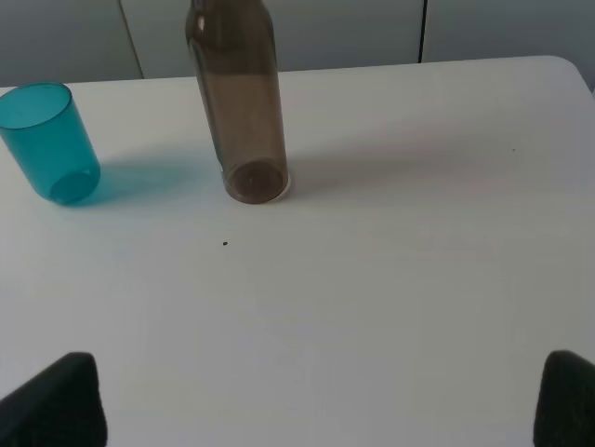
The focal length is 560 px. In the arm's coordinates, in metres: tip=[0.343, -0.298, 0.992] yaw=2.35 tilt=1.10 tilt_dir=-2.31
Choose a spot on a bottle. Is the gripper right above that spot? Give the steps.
Bottle: at (230, 37)
Spot straight below the gripper: below the picture
Gap right in the picture ≈ -0.053 m
Gap up in the picture ≈ 0.311 m
Picture right, in the arm's axes = (cos(yaw), sin(yaw)) = (cos(2.35), sin(2.35)) = (-0.703, 0.711)
Picture up, in the arm's axes = (-sin(yaw), cos(yaw)) = (-0.711, -0.703)
Move = gap right * picture right + gap up * picture up = -0.053 * (-0.703, 0.711) + 0.311 * (-0.711, -0.703) = (-0.184, -0.256) m
Target = tip + move = (0.343, -0.298) + (-0.184, -0.256) = (0.159, -0.554) m
Distance to move = sqrt((-0.184)^2 + (-0.256)^2) = 0.315 m
Lined up (within 0.02 m)? 0.315 >= 0.02, so no
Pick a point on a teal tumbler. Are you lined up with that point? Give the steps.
Teal tumbler: at (44, 135)
Spot straight below the gripper: below the picture
Gap right in the picture ≈ -0.227 m
Gap up in the picture ≈ 0.322 m
Picture right, in the arm's axes = (cos(yaw), sin(yaw)) = (cos(2.35), sin(2.35)) = (-0.703, 0.711)
Picture up, in the arm's axes = (-sin(yaw), cos(yaw)) = (-0.711, -0.703)
Move = gap right * picture right + gap up * picture up = -0.227 * (-0.703, 0.711) + 0.322 * (-0.711, -0.703) = (-0.069, -0.388) m
Target = tip + move = (0.343, -0.298) + (-0.069, -0.388) = (0.274, -0.686) m
Distance to move = sqrt((-0.069)^2 + (-0.388)^2) = 0.394 m
Lined up (within 0.02 m)? 0.394 >= 0.02, so no
